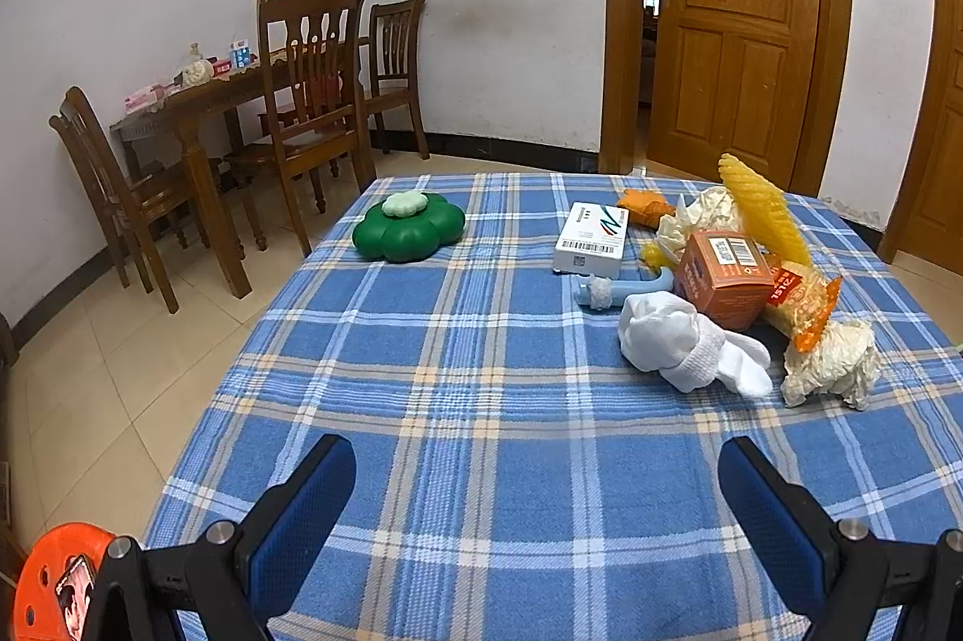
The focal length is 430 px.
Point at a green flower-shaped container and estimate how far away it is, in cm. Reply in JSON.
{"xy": [387, 237], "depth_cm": 32.4}
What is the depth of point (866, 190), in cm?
135.6
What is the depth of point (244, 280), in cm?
124.6
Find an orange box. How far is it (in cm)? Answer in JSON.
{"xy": [722, 275], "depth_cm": 22.9}
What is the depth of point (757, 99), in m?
1.603
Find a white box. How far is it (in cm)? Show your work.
Position in the image: (589, 247)
Opposite edges: (561, 235), (624, 244)
Size in pixels = √((624 − 561)² + (244 − 235)²) = 64 px
Real size ≈ 4.8 cm
Depth = focal length × real size / size in pixels = 430 × 4.8 / 64 = 32.2 cm
